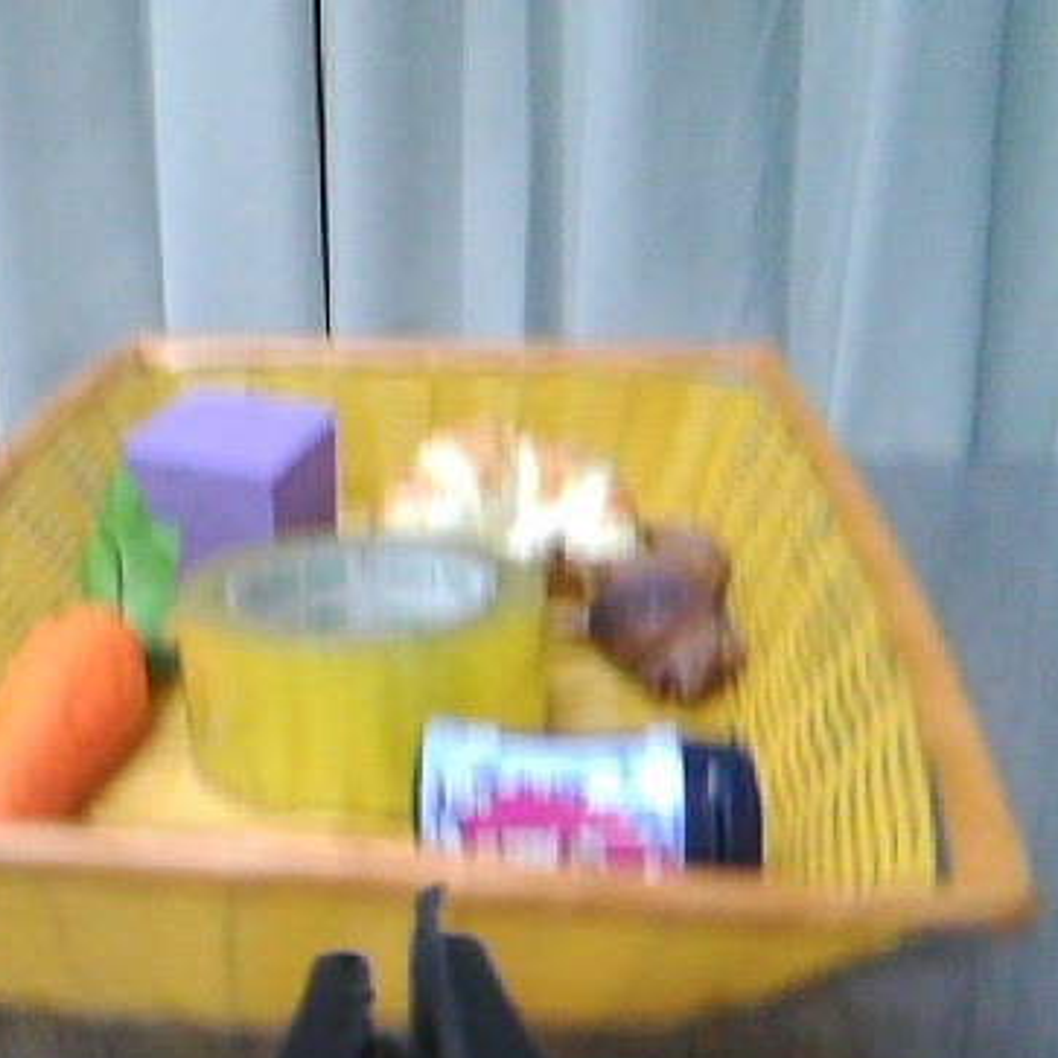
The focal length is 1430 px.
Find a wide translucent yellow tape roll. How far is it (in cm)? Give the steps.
Pixel: (322, 642)
Edge pixels: (186, 671), (544, 683)
Apparent size = sqrt((544 - 186)^2 + (683 - 671)^2) = 358 px
Actual size ≈ 10.3 cm
Depth = focal length * actual size / apparent size = 1430 * 10.3 / 358 = 41.1 cm
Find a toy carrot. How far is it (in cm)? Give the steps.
Pixel: (65, 721)
Edge pixels: (25, 639), (149, 705)
Apparent size = sqrt((149 - 25)^2 + (705 - 639)^2) = 140 px
Actual size ≈ 4.2 cm
Depth = focal length * actual size / apparent size = 1430 * 4.2 / 140 = 42.9 cm
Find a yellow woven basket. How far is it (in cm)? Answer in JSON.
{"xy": [173, 904], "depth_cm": 28.5}
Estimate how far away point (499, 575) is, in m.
0.44
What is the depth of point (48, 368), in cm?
78.8
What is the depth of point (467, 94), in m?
0.72
